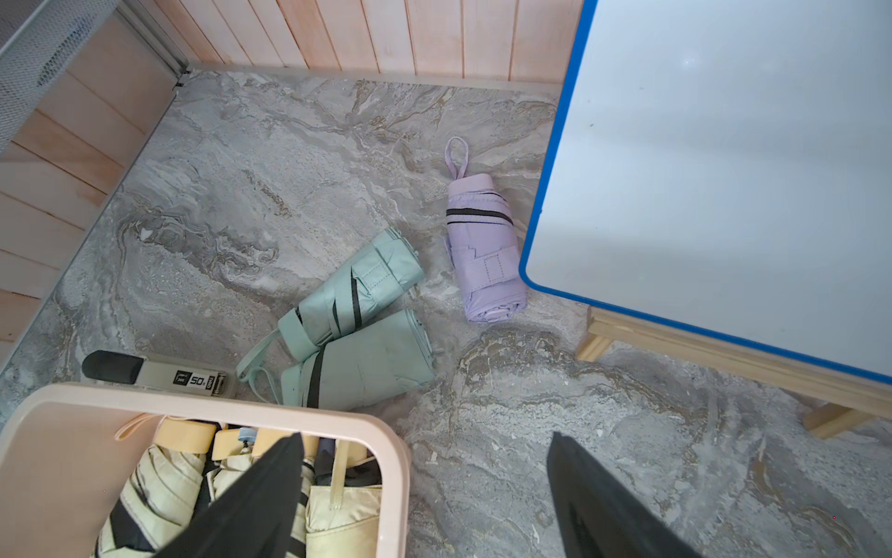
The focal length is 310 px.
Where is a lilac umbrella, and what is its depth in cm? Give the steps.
Pixel: (482, 251)
Opposite edges: (448, 235), (513, 223)
Size in pixels = √((513 - 448)² + (235 - 223)²) = 66 px
Physical size ≈ 7.3 cm
Depth = focal length × physical size / size in pixels = 310 × 7.3 / 66 = 34.3 cm
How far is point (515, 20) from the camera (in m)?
0.40
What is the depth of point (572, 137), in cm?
18.1
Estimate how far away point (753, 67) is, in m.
0.14
